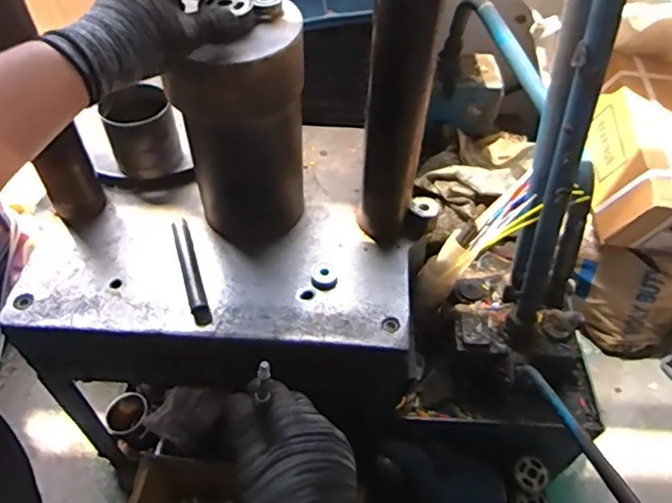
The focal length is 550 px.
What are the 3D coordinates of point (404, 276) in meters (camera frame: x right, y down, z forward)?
(0.081, 0.029, 0.653)

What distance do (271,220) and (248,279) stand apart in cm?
7.7

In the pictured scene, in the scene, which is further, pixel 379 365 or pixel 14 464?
pixel 379 365

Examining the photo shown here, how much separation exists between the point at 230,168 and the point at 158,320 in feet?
0.61

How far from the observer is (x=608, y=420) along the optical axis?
0.99 metres

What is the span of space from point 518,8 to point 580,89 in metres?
0.65

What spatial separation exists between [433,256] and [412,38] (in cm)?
31.5

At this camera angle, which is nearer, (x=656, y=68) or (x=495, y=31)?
(x=495, y=31)

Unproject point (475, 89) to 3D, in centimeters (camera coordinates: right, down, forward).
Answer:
(23.6, -27.6, 93.5)

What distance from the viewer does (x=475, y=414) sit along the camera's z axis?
73.2 centimetres

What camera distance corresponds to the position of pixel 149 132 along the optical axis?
0.68 m

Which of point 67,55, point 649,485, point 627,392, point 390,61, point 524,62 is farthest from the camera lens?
point 627,392

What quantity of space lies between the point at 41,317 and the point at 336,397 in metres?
0.35

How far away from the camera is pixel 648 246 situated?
0.95m

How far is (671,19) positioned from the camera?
0.91m

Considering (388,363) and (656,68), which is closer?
(388,363)

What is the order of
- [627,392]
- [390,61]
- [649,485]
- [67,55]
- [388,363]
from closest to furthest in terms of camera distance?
[67,55] → [390,61] → [388,363] → [649,485] → [627,392]

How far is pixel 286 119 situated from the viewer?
56.4 centimetres

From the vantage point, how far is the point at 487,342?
69.2 centimetres

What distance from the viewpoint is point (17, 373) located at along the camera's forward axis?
101.6cm

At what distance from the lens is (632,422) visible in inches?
38.31

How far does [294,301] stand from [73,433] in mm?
578

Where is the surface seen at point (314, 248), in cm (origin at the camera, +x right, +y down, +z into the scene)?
(-2.7, -0.4, 68.1)
